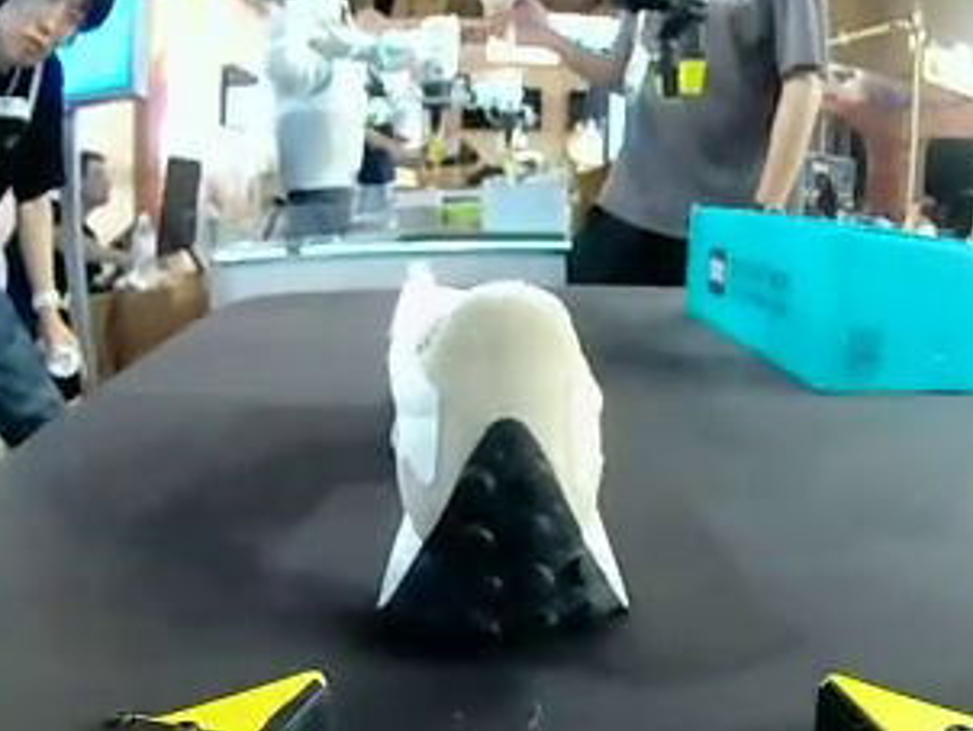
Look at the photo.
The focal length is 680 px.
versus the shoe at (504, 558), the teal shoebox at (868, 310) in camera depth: farther
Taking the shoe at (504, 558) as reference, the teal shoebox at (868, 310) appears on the right side in the photo.
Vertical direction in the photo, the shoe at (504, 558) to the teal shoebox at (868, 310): up.
